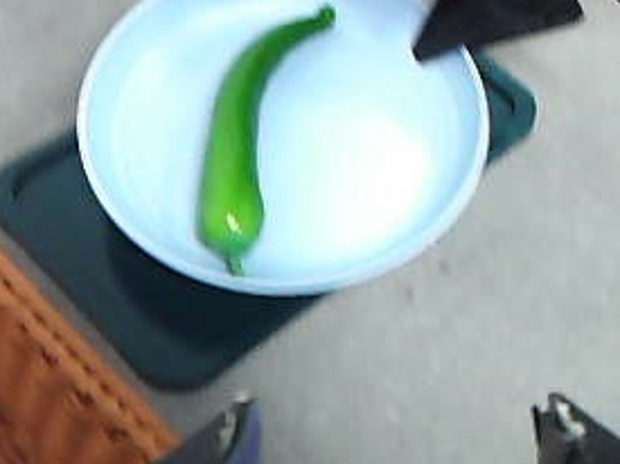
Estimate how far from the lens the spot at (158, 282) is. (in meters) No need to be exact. 0.51 meters
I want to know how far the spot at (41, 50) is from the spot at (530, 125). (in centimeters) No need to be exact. 28 centimeters
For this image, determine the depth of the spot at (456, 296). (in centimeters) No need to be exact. 51 centimeters
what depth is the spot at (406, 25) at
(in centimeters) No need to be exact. 56 centimeters
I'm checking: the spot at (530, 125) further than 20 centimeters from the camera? yes
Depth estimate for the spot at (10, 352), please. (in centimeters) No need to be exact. 44 centimeters
